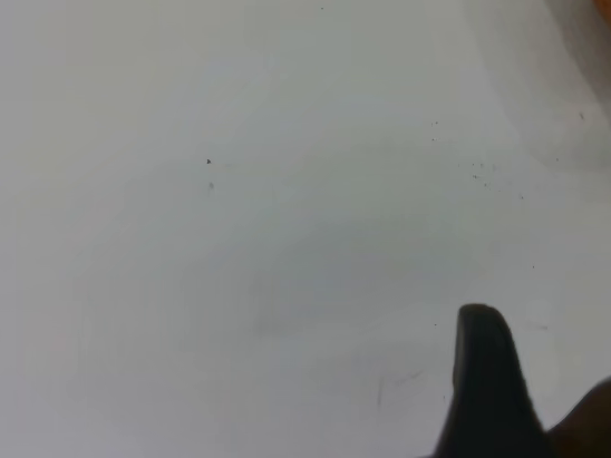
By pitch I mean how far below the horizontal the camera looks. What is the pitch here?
65°.

